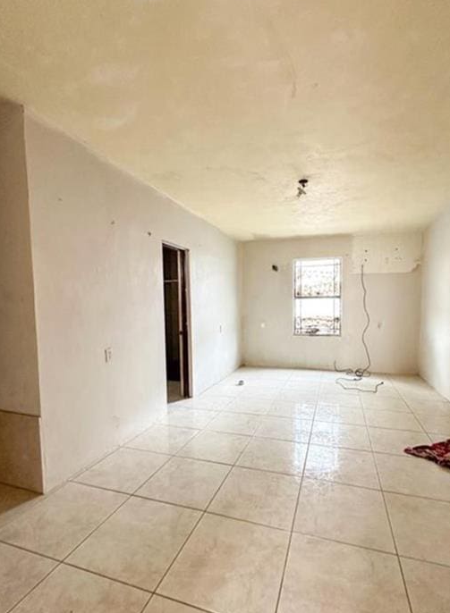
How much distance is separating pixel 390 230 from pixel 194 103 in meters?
4.56

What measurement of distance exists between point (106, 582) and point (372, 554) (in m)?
1.35

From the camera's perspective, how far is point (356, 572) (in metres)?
1.52

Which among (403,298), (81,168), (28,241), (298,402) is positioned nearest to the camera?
(28,241)

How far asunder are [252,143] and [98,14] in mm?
1316

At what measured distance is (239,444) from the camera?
9.45 feet

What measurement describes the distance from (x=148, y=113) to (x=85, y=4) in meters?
0.74

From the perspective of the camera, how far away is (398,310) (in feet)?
18.0

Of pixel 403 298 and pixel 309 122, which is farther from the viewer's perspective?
pixel 403 298

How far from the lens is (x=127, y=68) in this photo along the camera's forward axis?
1.57 meters

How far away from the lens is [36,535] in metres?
1.80

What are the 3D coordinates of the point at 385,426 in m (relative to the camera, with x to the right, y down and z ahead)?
(1.68, 1.25, 3.21)

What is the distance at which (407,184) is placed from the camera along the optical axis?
3226 mm

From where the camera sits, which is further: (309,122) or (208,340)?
(208,340)

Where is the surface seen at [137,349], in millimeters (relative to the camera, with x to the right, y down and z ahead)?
(-891, 437, 3138)

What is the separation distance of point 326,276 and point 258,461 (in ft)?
14.0

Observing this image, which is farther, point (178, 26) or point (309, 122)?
point (309, 122)

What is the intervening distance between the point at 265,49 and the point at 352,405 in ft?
12.4

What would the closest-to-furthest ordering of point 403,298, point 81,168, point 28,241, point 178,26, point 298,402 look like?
point 178,26, point 28,241, point 81,168, point 298,402, point 403,298

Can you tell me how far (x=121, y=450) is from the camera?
110 inches

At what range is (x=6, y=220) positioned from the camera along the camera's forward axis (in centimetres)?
208

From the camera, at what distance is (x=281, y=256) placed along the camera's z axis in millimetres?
6076

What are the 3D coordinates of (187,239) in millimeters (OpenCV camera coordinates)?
(-505, -904, 4113)
